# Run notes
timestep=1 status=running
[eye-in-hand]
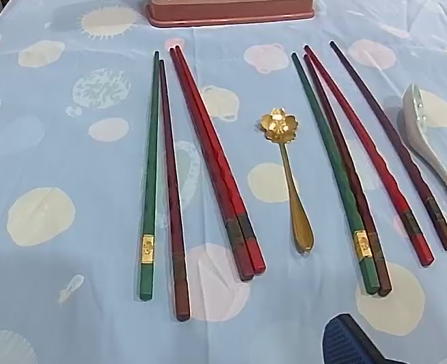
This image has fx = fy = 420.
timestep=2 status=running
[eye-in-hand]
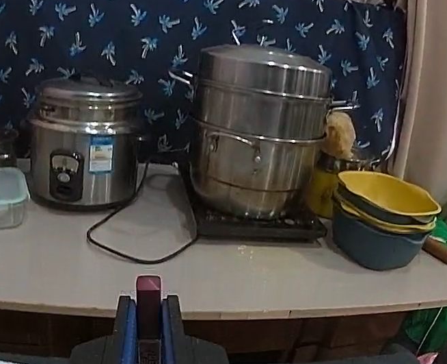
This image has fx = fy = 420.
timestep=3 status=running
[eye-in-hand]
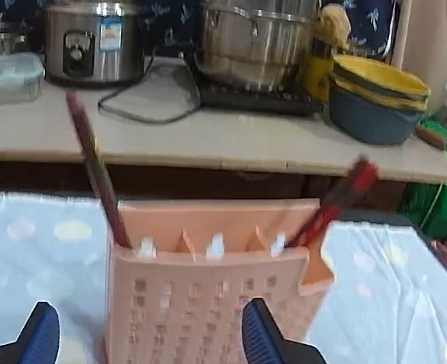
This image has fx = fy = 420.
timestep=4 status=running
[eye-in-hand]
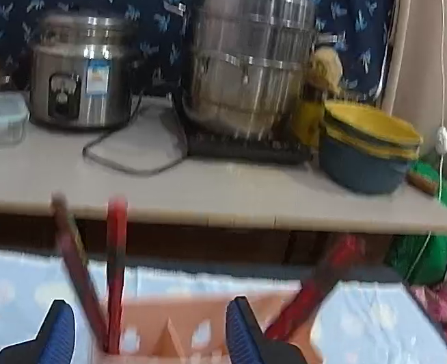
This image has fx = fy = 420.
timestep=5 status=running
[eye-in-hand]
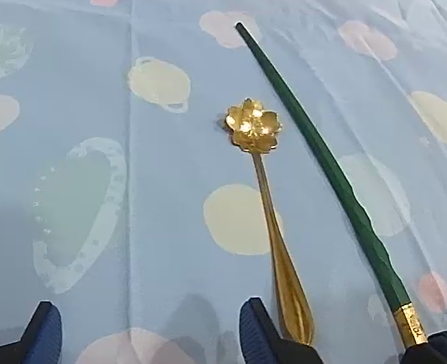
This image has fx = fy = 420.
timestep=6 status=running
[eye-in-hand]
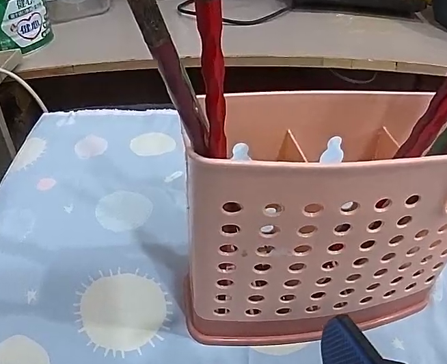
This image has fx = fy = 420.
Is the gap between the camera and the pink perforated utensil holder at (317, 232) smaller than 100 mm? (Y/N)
N

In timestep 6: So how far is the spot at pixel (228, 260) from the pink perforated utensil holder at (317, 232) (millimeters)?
about 48 mm

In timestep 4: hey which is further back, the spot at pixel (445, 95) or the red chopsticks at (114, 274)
the spot at pixel (445, 95)

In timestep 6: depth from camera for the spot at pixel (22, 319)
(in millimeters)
about 263 mm

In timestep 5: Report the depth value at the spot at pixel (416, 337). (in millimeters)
about 147 mm

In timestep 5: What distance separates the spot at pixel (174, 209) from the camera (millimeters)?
about 167 mm

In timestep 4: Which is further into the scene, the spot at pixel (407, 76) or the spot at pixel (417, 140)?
the spot at pixel (407, 76)

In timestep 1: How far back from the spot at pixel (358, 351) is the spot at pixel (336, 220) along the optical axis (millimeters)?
about 169 mm

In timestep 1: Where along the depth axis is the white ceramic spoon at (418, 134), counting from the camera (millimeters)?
about 303 mm

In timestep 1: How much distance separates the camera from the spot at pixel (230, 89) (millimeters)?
about 346 mm

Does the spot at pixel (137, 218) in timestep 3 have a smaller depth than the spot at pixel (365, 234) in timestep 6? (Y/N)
N

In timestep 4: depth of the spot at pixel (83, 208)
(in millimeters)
about 621 mm

